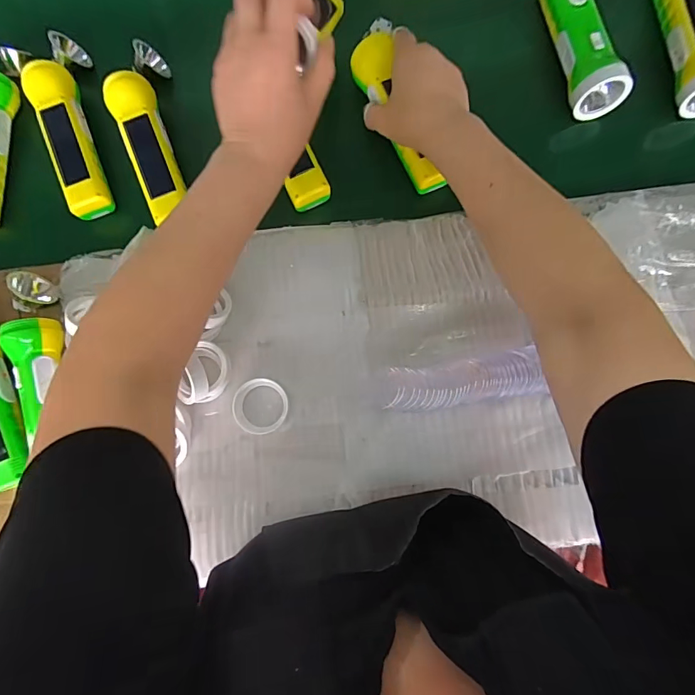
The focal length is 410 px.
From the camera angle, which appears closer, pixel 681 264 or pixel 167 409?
pixel 167 409

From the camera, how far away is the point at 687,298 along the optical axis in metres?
0.41

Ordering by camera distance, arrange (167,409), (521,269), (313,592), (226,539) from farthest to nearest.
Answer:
1. (226,539)
2. (521,269)
3. (167,409)
4. (313,592)

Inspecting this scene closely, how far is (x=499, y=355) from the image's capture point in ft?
1.34

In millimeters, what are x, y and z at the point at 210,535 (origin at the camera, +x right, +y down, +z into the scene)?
(-128, 175, 371)

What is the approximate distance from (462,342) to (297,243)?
19.9 cm

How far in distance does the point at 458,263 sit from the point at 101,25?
0.67 m

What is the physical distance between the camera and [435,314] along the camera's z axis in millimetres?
414

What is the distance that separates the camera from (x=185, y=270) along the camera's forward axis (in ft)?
0.96

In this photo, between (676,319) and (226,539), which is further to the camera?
(676,319)

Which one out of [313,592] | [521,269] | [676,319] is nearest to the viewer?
[313,592]

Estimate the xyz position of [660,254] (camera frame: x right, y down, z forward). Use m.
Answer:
(0.305, -0.090, 0.408)

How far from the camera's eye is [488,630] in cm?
17.0

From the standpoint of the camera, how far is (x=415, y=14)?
0.54 m

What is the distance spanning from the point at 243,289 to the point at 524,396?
0.30m

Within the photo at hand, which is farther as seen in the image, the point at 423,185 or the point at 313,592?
the point at 423,185

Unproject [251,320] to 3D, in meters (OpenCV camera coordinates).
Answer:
(-0.099, -0.027, 0.416)

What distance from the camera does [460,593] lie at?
21.1 cm

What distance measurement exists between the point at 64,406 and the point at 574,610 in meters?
0.28

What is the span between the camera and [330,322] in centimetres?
41.5

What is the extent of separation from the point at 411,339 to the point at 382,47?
0.920 ft

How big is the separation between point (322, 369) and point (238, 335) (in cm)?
9.2

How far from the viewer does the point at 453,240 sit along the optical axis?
425 millimetres
